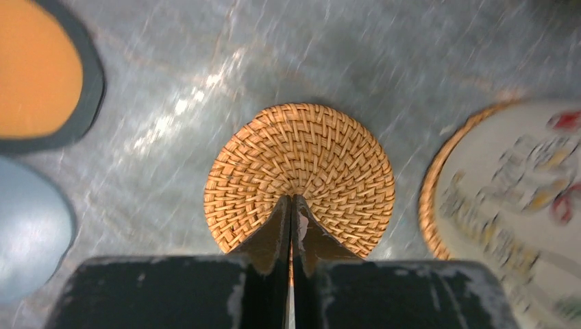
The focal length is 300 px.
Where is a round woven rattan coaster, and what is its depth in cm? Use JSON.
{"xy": [301, 157], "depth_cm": 14.3}
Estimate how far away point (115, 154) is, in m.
0.143
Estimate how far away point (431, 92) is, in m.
0.151
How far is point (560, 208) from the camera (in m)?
0.093
